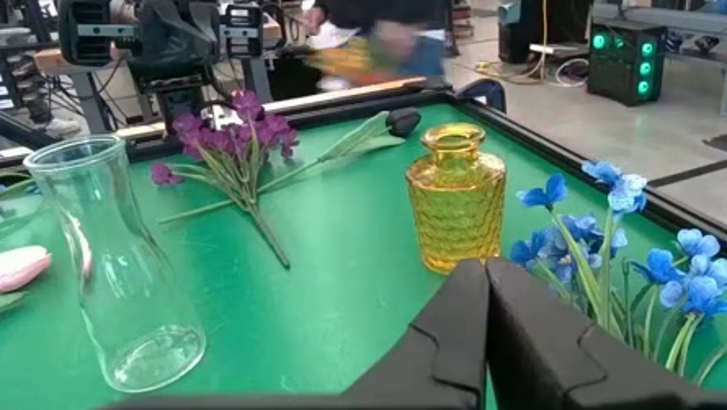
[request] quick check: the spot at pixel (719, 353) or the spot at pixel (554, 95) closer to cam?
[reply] the spot at pixel (719, 353)
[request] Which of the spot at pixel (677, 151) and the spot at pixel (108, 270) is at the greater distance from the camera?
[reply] the spot at pixel (677, 151)
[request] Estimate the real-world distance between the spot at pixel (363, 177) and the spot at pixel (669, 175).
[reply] 2.16 m
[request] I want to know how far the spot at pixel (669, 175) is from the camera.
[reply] 2.22 m
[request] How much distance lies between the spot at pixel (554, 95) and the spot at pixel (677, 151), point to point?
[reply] 1.16 m
